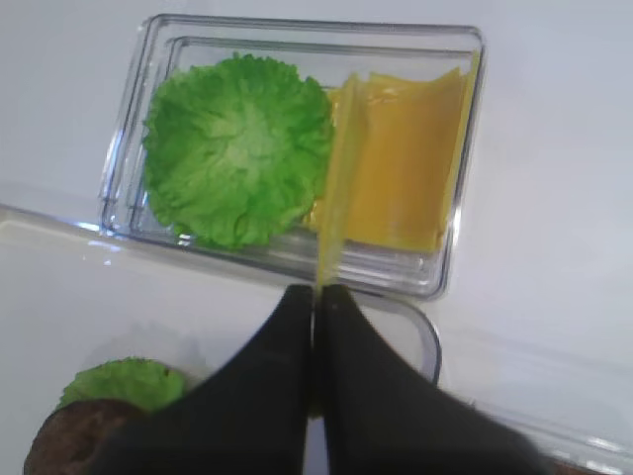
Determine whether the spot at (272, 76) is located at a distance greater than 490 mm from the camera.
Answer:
no
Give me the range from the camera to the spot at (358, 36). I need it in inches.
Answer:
around 12.2 in
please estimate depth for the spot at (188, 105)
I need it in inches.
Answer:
around 12.0 in
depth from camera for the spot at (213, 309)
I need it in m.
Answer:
around 0.324 m
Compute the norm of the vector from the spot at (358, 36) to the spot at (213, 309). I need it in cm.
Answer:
around 20.2 cm
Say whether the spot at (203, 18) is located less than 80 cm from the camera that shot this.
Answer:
yes
